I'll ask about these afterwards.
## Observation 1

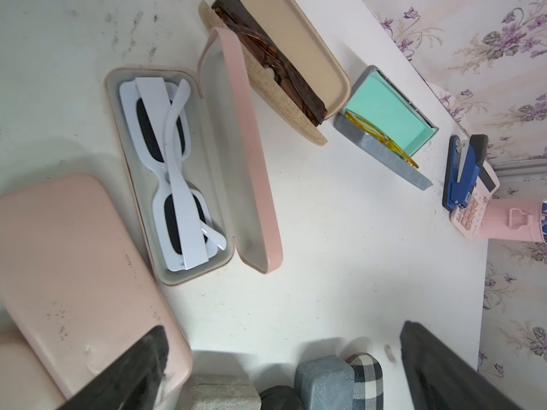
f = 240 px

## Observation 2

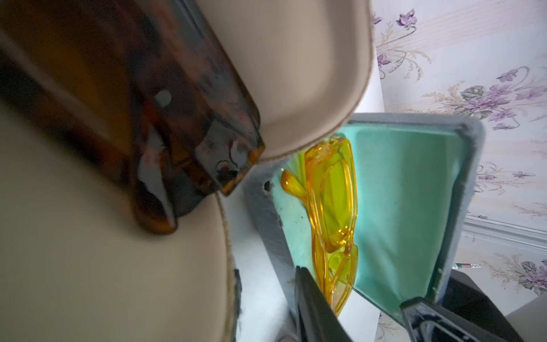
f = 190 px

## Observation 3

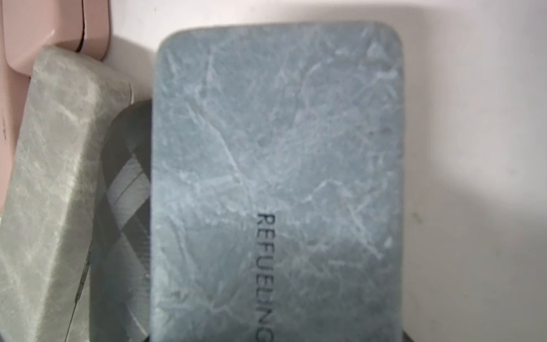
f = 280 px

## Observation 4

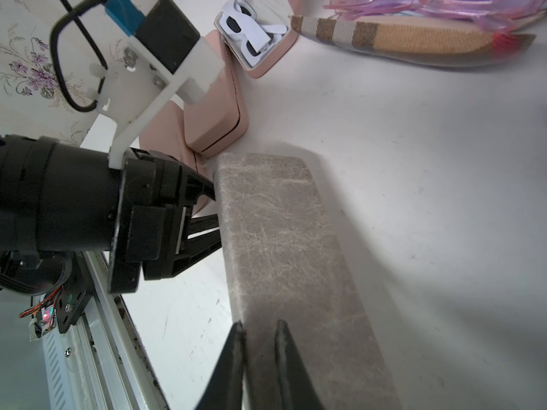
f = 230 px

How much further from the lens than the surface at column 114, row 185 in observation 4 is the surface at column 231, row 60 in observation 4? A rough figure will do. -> 15 centimetres
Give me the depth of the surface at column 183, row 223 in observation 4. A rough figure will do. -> 14 centimetres
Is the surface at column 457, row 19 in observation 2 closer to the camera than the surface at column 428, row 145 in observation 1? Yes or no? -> yes
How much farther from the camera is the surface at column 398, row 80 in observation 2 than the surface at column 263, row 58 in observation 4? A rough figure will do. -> 4 centimetres
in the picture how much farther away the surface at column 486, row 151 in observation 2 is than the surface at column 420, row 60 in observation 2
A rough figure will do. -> 9 centimetres
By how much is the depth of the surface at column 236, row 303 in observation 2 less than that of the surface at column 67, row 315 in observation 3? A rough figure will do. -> 6 centimetres
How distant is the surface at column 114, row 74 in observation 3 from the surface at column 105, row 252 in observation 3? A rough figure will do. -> 8 centimetres
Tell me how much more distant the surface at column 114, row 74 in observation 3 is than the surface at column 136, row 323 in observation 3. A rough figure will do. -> 4 centimetres
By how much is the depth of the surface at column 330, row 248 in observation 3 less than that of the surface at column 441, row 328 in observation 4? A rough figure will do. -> 5 centimetres
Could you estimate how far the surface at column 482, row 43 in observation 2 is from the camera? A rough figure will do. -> 22 centimetres
